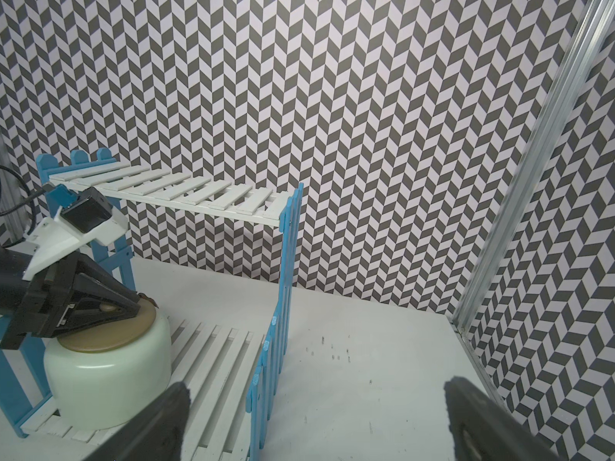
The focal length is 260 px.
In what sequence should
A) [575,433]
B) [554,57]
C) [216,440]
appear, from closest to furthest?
[216,440]
[575,433]
[554,57]

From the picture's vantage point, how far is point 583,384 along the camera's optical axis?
14.20 inches

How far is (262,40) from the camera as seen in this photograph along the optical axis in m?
0.49

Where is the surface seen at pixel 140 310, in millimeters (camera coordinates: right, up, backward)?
(-231, -105, -343)

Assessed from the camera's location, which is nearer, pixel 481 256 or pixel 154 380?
pixel 154 380

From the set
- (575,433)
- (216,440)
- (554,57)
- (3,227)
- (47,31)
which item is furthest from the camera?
(3,227)

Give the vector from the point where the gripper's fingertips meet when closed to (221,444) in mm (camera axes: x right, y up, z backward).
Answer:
(-111, -200, -222)

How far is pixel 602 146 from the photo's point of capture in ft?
1.30

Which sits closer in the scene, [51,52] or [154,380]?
[154,380]

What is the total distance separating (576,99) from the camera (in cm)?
45.3

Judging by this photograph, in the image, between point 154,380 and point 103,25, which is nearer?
point 154,380

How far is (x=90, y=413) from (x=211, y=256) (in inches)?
15.38

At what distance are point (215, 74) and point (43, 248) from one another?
42.1 cm

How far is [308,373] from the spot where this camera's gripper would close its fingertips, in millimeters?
400

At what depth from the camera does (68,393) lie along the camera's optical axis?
0.957 feet

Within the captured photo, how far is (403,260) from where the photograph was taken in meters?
0.62

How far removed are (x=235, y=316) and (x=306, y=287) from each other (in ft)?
0.67

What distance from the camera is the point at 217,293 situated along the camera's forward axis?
0.59 m

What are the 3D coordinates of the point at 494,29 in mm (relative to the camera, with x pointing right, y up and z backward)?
(317, 319, -464)

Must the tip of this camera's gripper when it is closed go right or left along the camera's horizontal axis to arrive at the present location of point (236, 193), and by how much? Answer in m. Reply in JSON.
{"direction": "left", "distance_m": 0.092}

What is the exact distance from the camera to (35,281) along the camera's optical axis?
233 mm

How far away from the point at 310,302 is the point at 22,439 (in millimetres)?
495

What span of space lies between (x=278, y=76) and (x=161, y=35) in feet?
0.78

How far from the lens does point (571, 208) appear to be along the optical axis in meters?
0.43

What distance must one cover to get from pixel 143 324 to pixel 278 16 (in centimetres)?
52.6

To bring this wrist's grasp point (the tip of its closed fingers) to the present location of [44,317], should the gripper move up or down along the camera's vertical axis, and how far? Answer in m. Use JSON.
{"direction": "down", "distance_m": 0.026}

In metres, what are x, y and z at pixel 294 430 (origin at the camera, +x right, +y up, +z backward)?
(-0.020, -0.268, -0.360)
